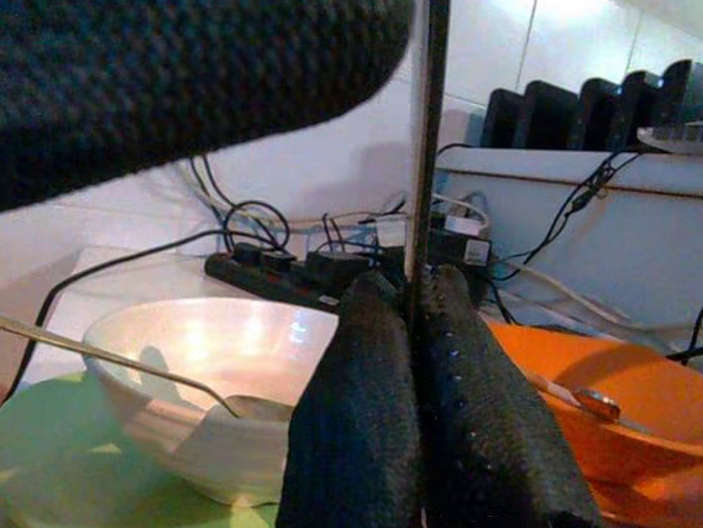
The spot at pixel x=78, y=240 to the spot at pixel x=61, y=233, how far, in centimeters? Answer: 2.3
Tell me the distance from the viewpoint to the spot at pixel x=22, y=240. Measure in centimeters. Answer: 68.9
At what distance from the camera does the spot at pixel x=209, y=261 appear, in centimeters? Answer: 67.2
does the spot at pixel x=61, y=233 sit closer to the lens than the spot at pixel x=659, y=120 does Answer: No
